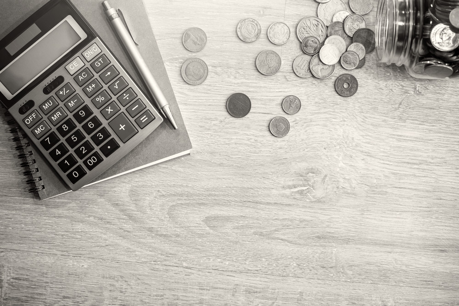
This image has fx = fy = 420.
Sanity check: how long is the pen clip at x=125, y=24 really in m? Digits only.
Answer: 0.038
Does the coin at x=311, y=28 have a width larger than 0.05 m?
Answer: no
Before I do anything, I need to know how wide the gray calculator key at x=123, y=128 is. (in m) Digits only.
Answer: 0.017
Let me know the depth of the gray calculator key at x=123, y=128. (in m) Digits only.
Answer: 0.374
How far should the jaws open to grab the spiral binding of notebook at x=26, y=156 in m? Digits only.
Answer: 0.013
